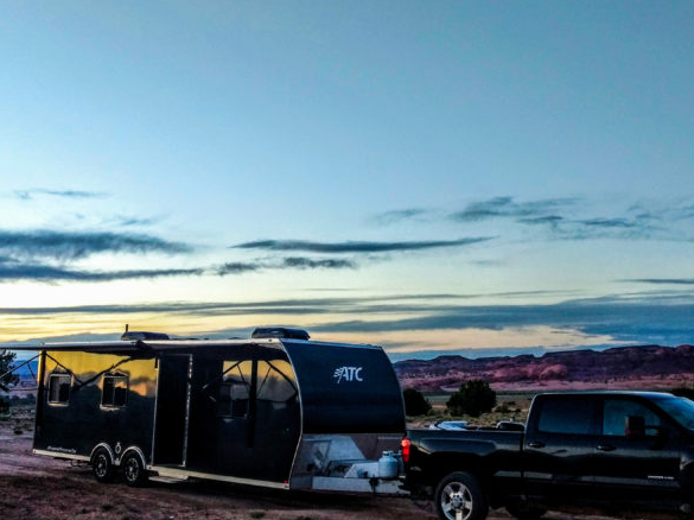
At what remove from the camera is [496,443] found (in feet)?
43.8

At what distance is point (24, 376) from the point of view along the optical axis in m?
23.6

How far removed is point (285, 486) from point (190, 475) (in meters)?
2.99

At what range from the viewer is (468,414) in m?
46.8

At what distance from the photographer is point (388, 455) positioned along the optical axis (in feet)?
52.5

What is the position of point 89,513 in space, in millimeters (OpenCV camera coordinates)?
(-4257, 4214, 14754)

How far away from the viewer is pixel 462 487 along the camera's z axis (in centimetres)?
1359

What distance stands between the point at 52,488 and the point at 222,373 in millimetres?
4260

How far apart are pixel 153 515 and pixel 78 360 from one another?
23.1 feet

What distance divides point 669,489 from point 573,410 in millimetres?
1815

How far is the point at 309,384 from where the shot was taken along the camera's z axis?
1572 cm

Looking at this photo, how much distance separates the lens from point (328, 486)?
15510mm

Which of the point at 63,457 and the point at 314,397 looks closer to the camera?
the point at 314,397

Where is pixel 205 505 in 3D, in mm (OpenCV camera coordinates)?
(-2618, 4576, 16471)

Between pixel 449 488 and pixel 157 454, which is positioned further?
pixel 157 454

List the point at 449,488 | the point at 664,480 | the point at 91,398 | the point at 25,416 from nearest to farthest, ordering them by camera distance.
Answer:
the point at 664,480 < the point at 449,488 < the point at 91,398 < the point at 25,416

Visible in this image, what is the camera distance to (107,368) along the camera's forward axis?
785 inches

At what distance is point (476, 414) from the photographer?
154ft

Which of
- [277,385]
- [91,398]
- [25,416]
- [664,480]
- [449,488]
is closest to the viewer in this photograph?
[664,480]

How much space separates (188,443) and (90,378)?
3.78 meters

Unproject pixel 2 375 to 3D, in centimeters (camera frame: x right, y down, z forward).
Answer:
(-909, 309, 2374)

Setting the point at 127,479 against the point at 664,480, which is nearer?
the point at 664,480

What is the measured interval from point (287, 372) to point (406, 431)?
2.39m
